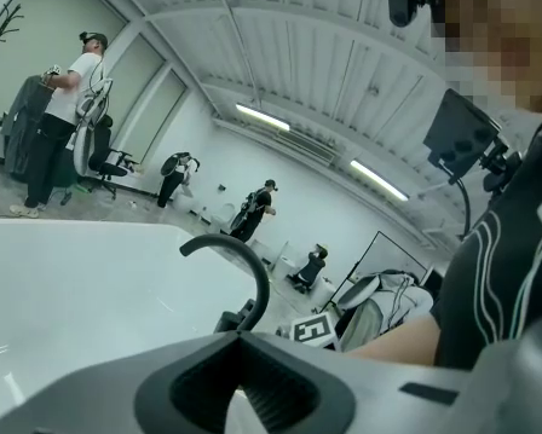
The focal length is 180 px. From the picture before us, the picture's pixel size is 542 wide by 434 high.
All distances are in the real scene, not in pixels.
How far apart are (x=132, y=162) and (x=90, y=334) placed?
11.066ft

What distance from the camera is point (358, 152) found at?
3.10m

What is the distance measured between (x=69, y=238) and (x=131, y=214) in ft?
6.70

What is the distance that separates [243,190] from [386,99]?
124.08 inches

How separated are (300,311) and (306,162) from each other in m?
2.85

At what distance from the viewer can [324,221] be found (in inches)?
156.22

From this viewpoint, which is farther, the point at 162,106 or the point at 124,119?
the point at 162,106

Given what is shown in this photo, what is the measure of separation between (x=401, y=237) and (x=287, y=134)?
3273 mm

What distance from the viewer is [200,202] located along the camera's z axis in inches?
166.79

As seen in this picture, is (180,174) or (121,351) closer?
(121,351)

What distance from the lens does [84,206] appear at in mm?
1410

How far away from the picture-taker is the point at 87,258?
0.47 meters

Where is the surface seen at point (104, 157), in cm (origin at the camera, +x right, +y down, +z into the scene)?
(-232.5, -95.2, 194.6)

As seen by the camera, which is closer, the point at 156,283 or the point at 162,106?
the point at 156,283

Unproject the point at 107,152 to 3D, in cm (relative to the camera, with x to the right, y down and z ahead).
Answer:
(-231.1, -103.2, 197.6)

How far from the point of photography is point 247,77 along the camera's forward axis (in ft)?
8.68

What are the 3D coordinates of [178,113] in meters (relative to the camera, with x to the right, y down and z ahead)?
(-1.731, -2.121, 3.115)

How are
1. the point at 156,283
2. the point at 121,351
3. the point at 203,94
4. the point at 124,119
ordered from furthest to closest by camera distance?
1. the point at 203,94
2. the point at 124,119
3. the point at 156,283
4. the point at 121,351

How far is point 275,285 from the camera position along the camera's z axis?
2.90m

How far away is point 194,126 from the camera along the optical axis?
3.68m

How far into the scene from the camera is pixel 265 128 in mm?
3925

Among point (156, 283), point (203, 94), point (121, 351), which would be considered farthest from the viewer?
point (203, 94)

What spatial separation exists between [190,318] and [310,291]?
308.4 cm
